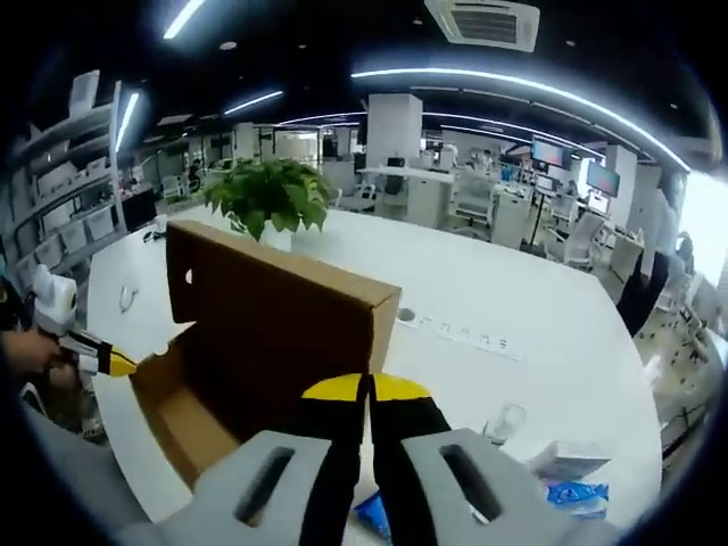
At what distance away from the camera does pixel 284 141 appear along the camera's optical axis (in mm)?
5251

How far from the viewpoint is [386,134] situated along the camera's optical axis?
4.88 m

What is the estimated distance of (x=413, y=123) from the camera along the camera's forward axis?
478.4 centimetres

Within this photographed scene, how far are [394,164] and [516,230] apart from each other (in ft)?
10.54

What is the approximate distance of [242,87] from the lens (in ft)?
11.23

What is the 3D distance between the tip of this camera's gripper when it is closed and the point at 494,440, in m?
0.17

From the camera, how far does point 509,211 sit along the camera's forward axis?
245.0 centimetres

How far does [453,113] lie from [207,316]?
6417 millimetres

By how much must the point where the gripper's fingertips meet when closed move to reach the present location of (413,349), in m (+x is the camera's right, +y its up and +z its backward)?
(0.074, -0.088, -0.274)

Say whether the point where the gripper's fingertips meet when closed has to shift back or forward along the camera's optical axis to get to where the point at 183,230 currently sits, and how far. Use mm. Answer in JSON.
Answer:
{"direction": "forward", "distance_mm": 82}

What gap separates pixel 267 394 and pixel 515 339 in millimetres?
459

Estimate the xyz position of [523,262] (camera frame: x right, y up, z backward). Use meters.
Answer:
(0.577, 0.025, -0.735)

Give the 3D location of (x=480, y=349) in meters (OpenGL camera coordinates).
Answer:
(0.216, -0.151, -0.393)

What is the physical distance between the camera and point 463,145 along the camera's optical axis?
504.7 centimetres

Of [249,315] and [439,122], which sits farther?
[439,122]

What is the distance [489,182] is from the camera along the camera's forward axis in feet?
8.36

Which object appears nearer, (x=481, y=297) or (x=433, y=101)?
(x=481, y=297)

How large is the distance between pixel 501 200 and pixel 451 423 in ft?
9.31

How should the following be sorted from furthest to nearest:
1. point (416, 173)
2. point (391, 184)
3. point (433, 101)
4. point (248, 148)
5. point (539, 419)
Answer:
point (248, 148) → point (433, 101) → point (391, 184) → point (416, 173) → point (539, 419)

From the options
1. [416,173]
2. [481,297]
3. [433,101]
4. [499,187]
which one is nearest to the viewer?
[481,297]

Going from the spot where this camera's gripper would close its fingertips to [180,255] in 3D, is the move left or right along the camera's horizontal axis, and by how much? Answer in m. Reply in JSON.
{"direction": "left", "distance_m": 0.252}

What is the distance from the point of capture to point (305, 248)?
763 mm

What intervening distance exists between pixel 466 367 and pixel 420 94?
5939mm

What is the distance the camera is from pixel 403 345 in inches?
16.16

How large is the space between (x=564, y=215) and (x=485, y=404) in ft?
16.11

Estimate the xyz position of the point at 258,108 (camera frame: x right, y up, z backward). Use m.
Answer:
(-2.789, 4.216, -4.806)
